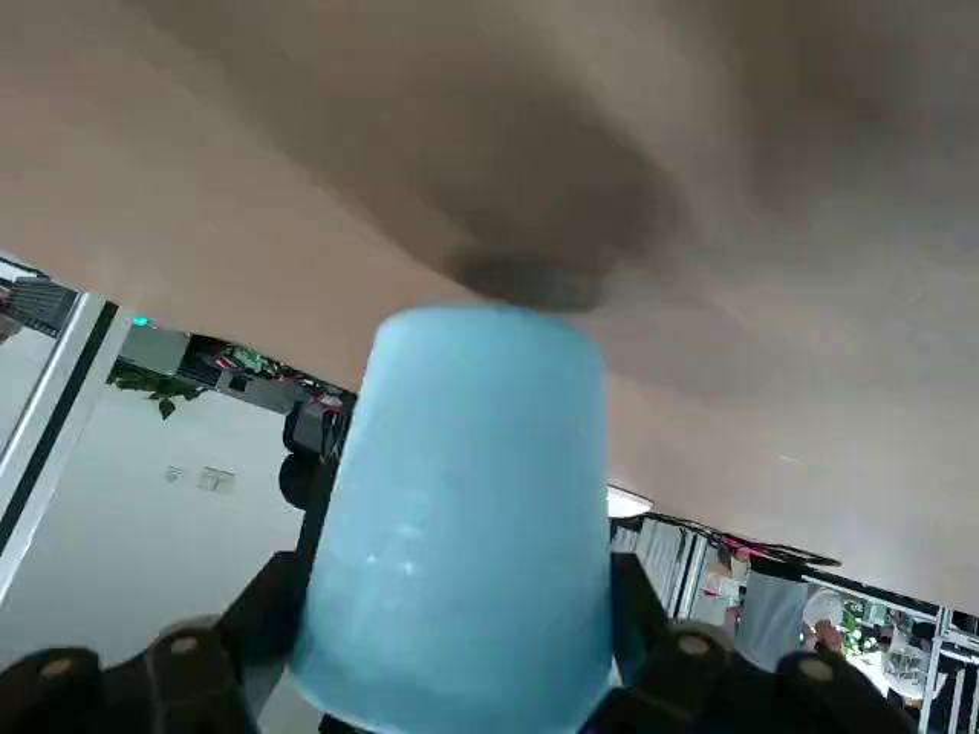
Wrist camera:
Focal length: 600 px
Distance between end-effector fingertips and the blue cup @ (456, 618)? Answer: The fingertips are 51 mm from the blue cup @ (456, 618).
